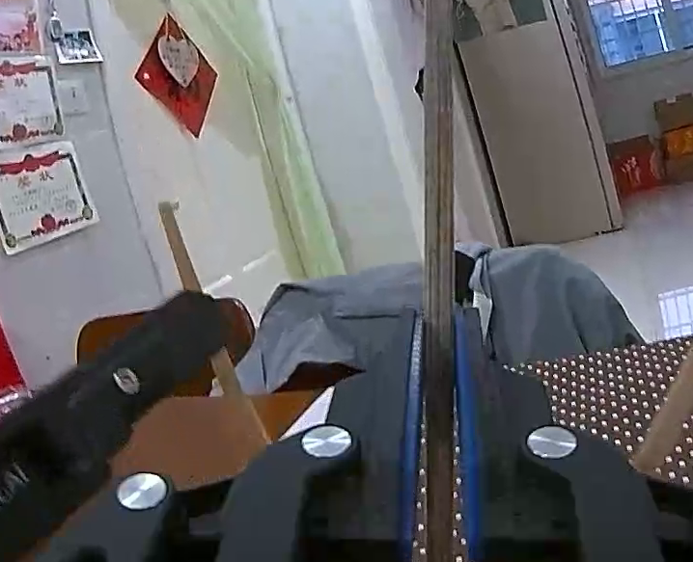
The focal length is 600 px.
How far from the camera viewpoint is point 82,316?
125.3cm

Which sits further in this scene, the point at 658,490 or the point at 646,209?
the point at 646,209

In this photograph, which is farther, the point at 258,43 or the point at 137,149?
the point at 258,43

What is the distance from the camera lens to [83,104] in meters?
1.32

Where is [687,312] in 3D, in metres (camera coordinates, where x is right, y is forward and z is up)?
(1.314, 2.064, -0.167)

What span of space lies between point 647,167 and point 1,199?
4.22m

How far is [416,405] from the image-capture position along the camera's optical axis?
99 millimetres

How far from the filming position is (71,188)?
1274 millimetres

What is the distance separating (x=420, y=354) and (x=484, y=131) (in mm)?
3623

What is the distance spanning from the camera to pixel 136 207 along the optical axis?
1.46m

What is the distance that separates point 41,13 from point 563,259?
129.0 centimetres

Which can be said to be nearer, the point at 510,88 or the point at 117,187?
the point at 117,187

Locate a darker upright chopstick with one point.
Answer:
(437,160)

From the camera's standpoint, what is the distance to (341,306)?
762mm

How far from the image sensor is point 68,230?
125.2 centimetres

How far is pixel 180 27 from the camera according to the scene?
1.84 meters

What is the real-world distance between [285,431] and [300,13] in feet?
6.49

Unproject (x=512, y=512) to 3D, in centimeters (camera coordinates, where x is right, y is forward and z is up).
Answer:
(2.1, 7.6, -3.3)
